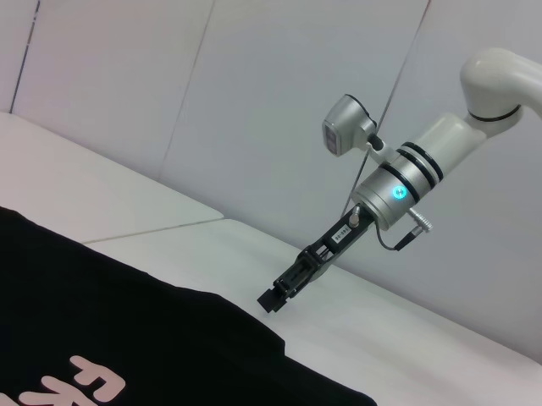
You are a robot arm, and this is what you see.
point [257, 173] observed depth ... 894 mm.
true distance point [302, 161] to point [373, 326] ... 312 mm.
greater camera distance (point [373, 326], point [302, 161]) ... Point [302, 161].
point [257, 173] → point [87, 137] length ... 357 mm.
